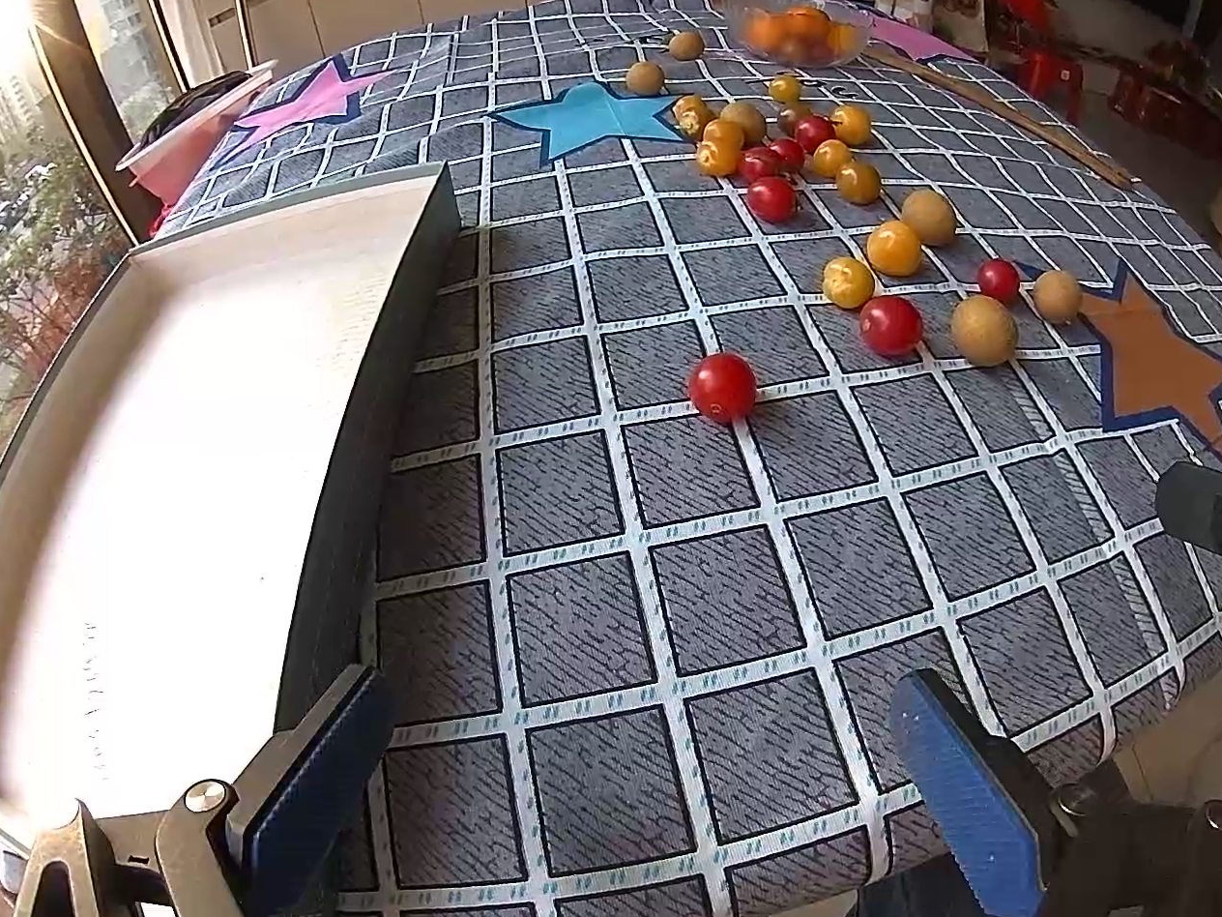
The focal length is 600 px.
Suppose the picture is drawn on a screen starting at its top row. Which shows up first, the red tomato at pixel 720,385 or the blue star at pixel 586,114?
the blue star

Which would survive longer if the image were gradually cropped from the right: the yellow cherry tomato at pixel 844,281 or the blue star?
the blue star

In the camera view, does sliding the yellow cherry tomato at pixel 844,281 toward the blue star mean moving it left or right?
left

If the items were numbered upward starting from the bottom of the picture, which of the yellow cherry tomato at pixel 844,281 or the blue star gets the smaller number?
the yellow cherry tomato

